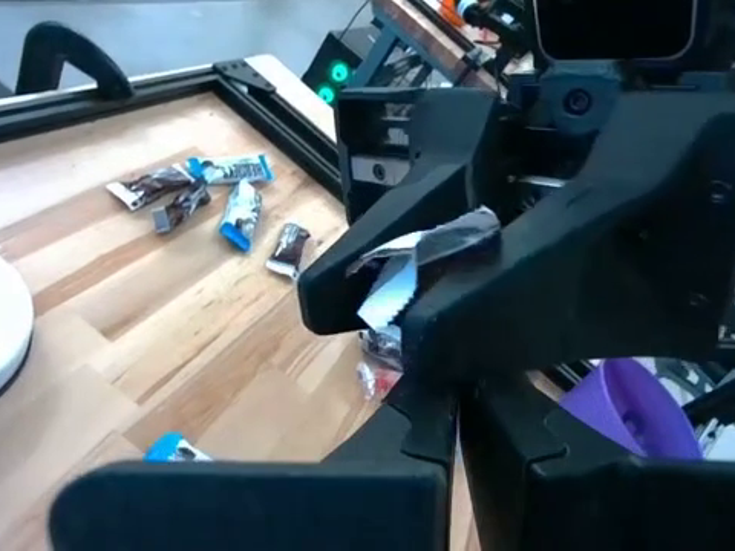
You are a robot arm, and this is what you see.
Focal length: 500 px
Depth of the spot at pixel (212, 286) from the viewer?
17.6in.

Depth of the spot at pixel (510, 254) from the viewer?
3.3in.

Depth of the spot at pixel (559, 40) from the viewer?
5.6in.

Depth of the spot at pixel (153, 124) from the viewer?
21.2in.

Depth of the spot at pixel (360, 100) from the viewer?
6.9in.

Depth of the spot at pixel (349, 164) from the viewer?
7.5in.

